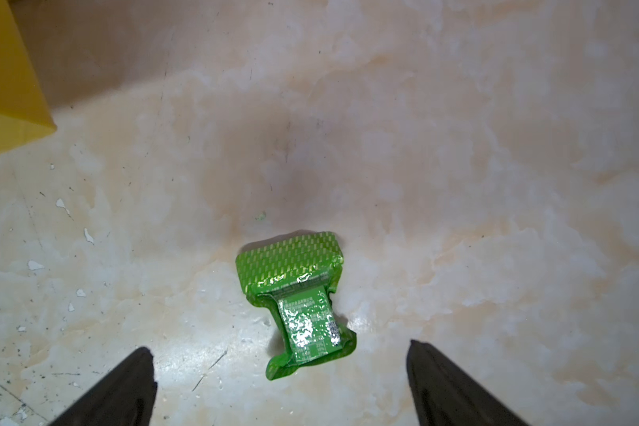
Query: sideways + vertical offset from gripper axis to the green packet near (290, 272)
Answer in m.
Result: 0.004 to the right / 0.025 down
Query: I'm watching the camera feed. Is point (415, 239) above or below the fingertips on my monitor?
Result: above
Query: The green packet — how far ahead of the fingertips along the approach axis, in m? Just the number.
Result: 0.077
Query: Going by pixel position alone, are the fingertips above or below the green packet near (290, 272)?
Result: below
